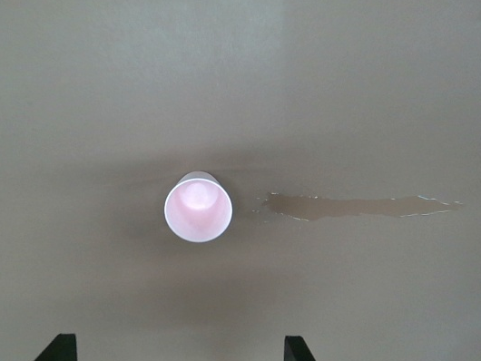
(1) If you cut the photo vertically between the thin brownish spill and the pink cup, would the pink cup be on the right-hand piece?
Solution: no
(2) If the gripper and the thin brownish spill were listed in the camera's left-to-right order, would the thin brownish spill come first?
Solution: no
